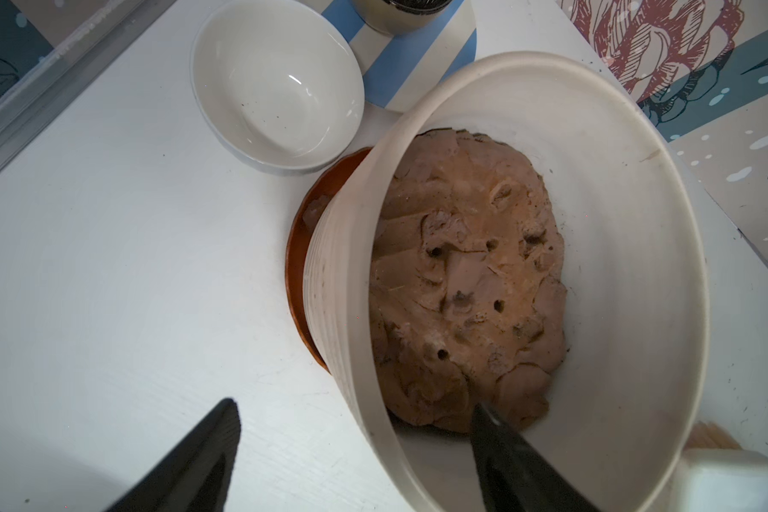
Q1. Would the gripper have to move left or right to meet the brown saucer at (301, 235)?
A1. left

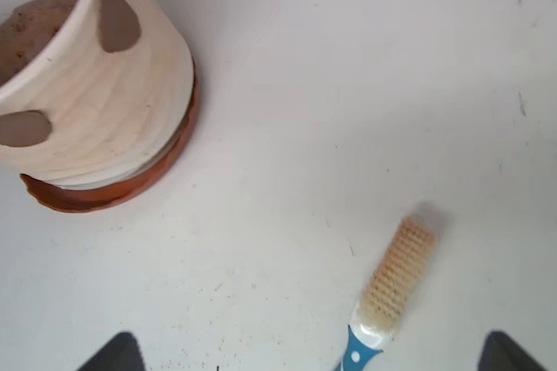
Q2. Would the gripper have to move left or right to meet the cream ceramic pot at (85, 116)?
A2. left

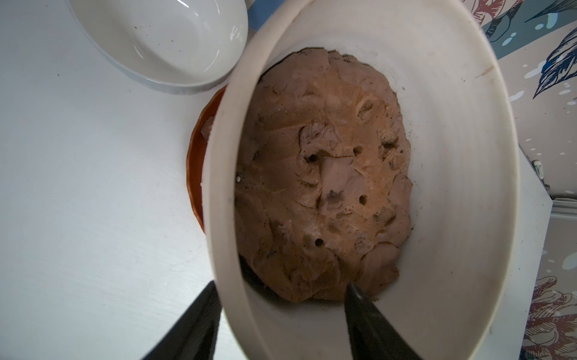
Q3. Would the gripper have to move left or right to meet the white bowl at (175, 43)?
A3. left

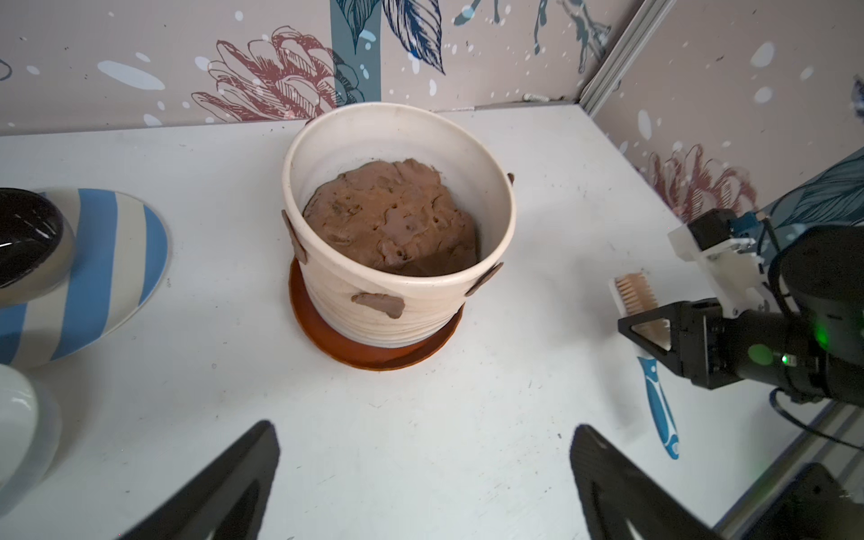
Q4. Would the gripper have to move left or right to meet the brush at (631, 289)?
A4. right

